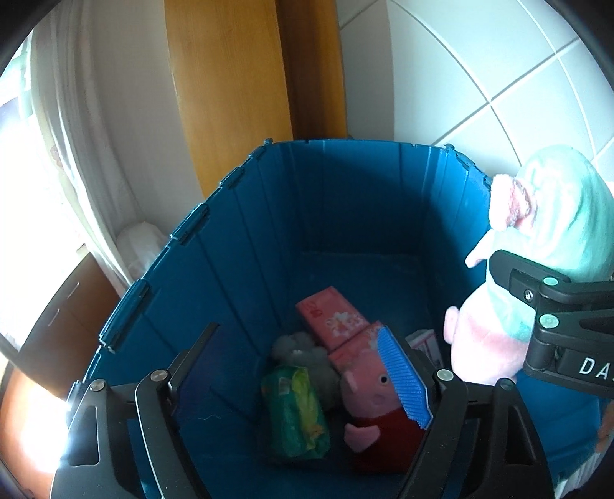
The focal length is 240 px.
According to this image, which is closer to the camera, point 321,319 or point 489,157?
point 321,319

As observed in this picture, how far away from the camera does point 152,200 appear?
934 mm

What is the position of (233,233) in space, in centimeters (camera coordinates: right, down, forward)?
(-8.8, -3.8, 29.3)

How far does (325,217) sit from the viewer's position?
55.5 centimetres

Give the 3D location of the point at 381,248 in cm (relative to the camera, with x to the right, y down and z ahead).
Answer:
(20.1, -3.6, 58.4)

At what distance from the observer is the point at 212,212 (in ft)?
0.813

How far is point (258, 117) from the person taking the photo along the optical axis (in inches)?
18.24

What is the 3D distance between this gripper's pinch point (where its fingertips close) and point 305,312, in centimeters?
29.8

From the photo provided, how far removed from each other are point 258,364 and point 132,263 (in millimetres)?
774

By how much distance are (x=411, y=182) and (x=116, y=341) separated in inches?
21.93

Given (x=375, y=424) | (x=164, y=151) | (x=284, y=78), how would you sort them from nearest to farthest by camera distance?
1. (x=375, y=424)
2. (x=284, y=78)
3. (x=164, y=151)

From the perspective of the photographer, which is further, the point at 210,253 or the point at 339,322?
the point at 339,322

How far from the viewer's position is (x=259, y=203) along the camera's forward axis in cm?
37.4

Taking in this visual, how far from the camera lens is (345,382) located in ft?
0.880

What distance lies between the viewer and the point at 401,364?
84 mm

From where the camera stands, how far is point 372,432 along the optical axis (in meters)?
0.225

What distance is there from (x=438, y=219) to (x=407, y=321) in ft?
0.735

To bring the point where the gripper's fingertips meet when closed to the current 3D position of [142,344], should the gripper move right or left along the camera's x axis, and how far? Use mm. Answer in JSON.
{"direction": "left", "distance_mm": 122}

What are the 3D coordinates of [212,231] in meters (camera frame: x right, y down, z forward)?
(-0.100, -0.035, 0.247)

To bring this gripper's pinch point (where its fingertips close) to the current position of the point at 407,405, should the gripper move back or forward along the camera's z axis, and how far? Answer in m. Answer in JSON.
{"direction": "back", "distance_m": 0.057}

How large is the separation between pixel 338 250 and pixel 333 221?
87 millimetres

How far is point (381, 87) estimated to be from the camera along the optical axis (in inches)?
18.30

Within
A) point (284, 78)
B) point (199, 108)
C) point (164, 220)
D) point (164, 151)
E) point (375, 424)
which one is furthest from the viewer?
point (164, 220)

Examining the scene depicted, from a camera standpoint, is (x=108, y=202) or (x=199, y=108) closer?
(x=199, y=108)

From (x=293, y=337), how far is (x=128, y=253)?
810mm

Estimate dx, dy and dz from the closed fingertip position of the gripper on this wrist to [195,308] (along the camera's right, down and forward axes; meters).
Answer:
(-0.104, 0.010, 0.082)

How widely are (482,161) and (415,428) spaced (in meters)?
0.704
